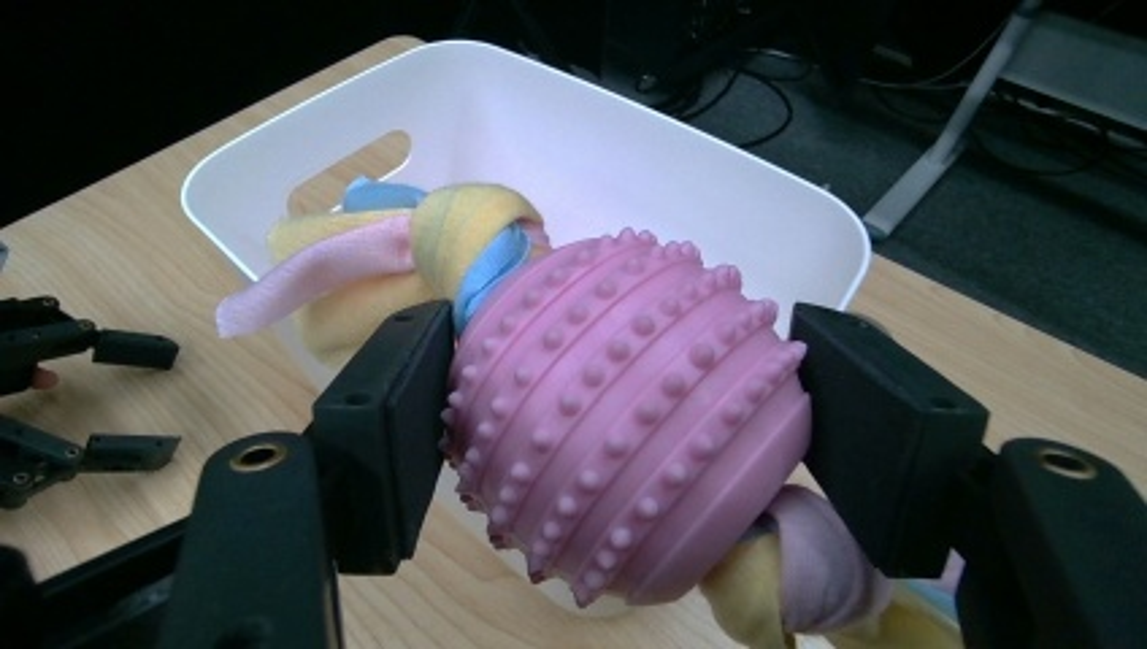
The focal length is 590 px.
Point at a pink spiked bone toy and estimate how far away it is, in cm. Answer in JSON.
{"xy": [626, 412], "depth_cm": 7.5}
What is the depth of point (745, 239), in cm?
28.4
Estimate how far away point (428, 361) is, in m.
0.08
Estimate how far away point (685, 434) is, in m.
0.07
